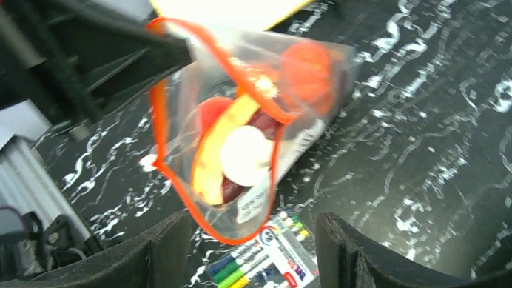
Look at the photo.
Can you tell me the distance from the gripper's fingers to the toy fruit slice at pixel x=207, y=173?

Roughly 17.8 cm.

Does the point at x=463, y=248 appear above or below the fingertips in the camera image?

Below.

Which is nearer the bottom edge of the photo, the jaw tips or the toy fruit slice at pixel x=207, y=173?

The jaw tips.

